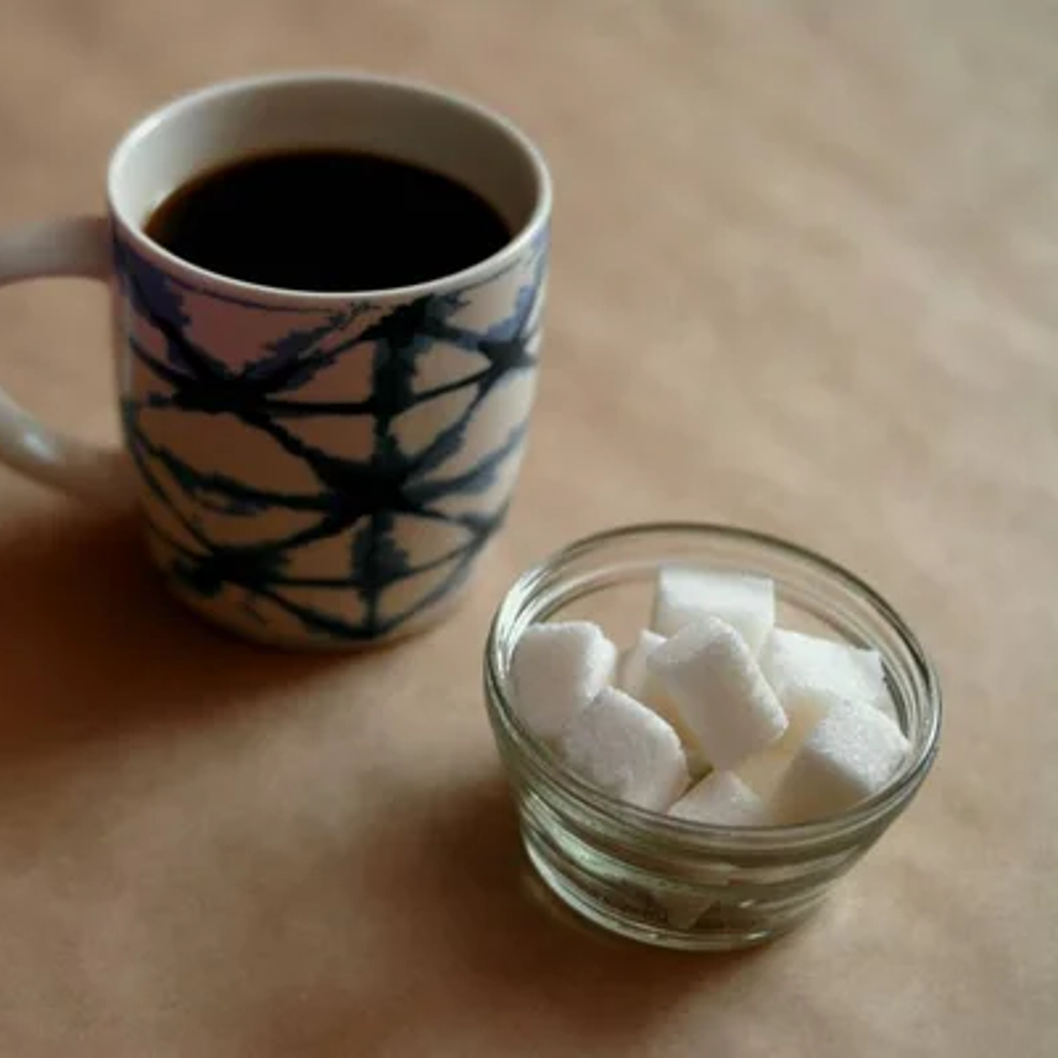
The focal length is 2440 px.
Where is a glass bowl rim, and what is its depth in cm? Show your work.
Location: (689, 829)
Opposite edges: (489, 639), (927, 766)
Apparent span = sqrt((927 - 489)^2 + (766 - 639)^2) = 456 px
Physical span: about 7.8 cm
Depth = focal length * physical span / apparent span = 2440 * 7.8 / 456 = 41.7 cm
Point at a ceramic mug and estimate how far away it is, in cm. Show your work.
Location: (291, 381)
Opposite edges: (106, 207), (486, 539)
Apparent span = sqrt((486 - 106)^2 + (539 - 207)^2) = 505 px
Physical span: about 9.8 cm
Depth = focal length * physical span / apparent span = 2440 * 9.8 / 505 = 47.4 cm
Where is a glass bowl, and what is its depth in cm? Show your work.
Location: (655, 845)
Opposite edges: (682, 945), (708, 529)
Apparent span = sqrt((708 - 682)^2 + (945 - 529)^2) = 417 px
Physical span: about 7.5 cm
Depth = focal length * physical span / apparent span = 2440 * 7.5 / 417 = 43.9 cm
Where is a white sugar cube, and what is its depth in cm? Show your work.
Location: (718, 692)
Opposite edges: (682, 631), (755, 750)
Apparent span = sqrt((755 - 682)^2 + (750 - 631)^2) = 140 px
Physical span: about 2.4 cm
Depth = focal length * physical span / apparent span = 2440 * 2.4 / 140 = 41.8 cm
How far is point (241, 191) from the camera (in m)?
0.495
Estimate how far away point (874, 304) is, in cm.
58.3
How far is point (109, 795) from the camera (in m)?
0.470
